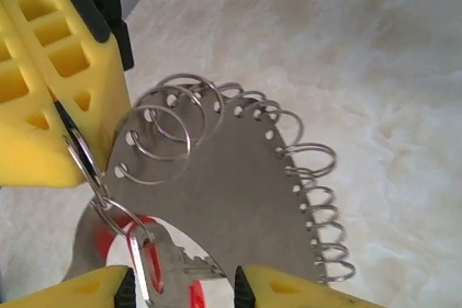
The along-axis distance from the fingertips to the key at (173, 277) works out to 2.7 centimeters.
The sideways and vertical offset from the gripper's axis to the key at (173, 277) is 0.3 centimeters to the left and 2.4 centimeters down.
